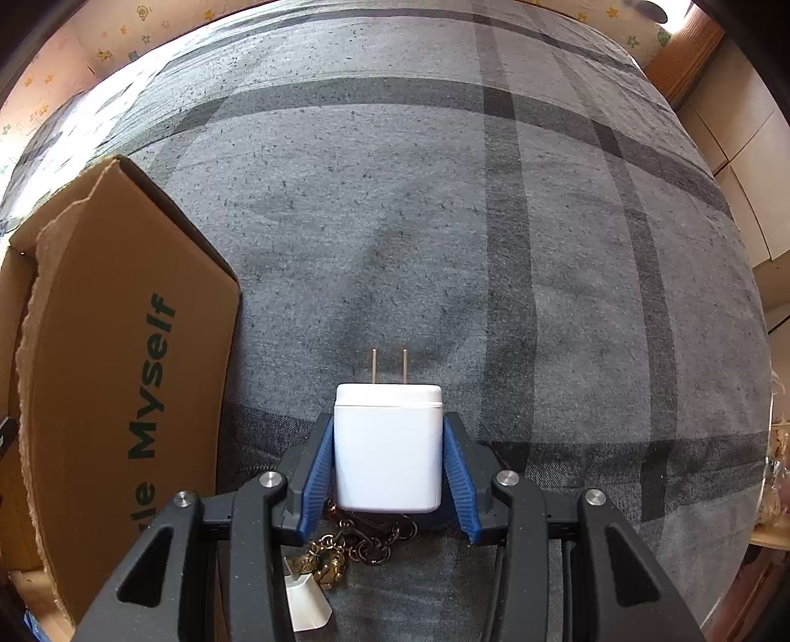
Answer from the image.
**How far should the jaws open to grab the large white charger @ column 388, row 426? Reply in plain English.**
39 millimetres

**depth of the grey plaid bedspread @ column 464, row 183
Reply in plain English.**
About 172 millimetres from the camera.

